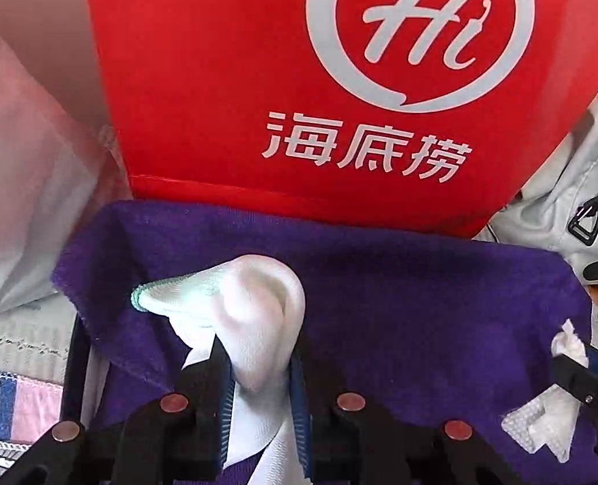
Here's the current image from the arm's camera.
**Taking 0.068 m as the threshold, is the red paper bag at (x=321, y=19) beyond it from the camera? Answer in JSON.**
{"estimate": true}

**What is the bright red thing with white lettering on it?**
It looks like a red bag or box with a Haidilao logo.

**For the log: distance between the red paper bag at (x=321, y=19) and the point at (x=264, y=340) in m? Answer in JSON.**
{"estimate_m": 0.100}

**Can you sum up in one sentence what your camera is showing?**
A black gripper is holding a white piece of cloth over a purple fabric surface, with a red printed bag or box standing behind it.

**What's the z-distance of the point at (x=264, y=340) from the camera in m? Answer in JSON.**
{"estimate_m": 0.099}

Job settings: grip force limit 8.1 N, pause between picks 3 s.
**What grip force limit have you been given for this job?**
8.1 N

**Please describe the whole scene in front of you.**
My black gripper jaws are around a white cloth item with a green edge, above a dark purple fabric. Behind it stands a red bag or box with a white round logo and Chinese characters. Pale fabrics lie around the sides, and another small white piece is at the right by a black gripper-like part.

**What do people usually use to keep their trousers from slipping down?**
A belt

